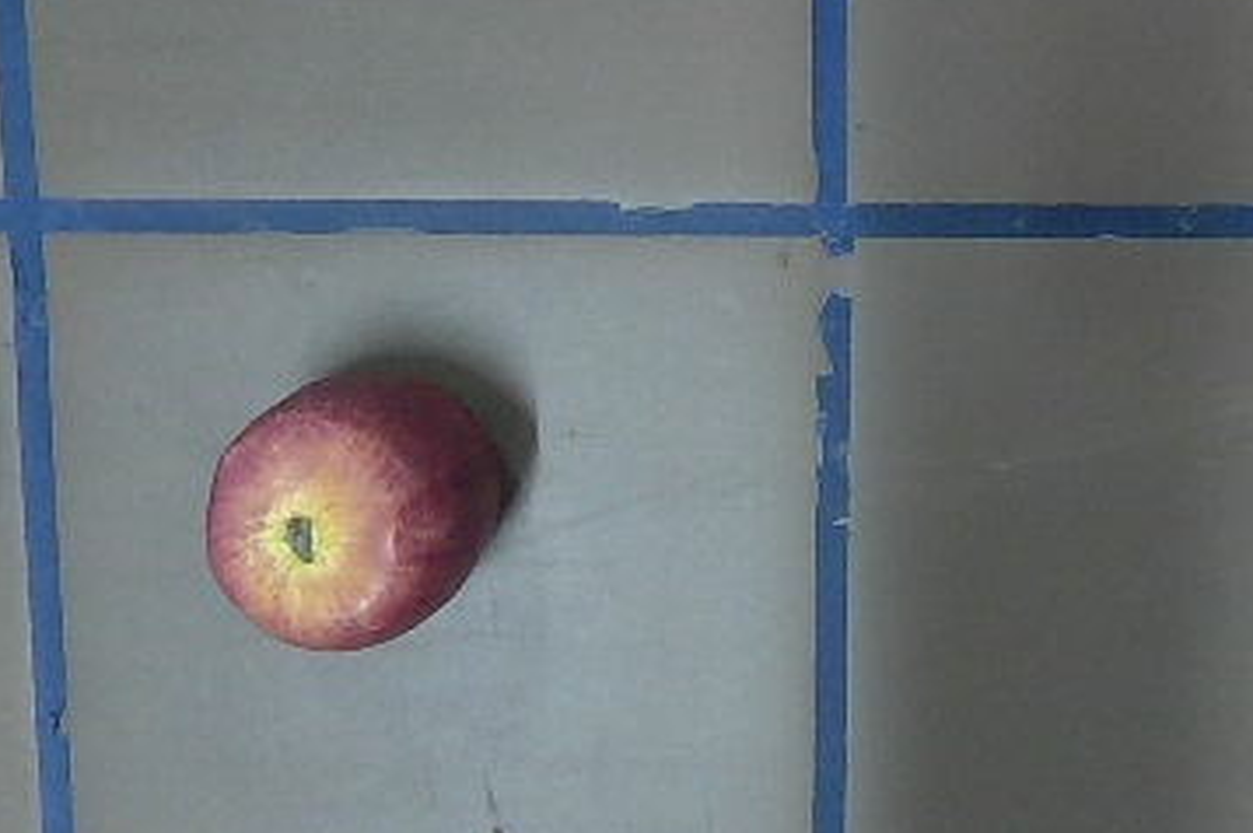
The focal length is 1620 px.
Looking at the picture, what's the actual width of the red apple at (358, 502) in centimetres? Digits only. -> 8.1
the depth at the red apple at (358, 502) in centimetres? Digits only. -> 42.3
